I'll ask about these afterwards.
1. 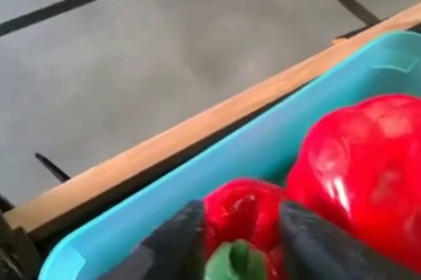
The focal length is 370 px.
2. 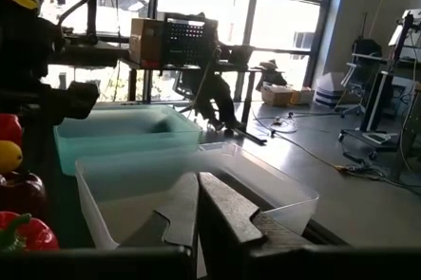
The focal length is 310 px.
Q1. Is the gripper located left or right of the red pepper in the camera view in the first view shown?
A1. left

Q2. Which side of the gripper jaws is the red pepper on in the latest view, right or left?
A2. left

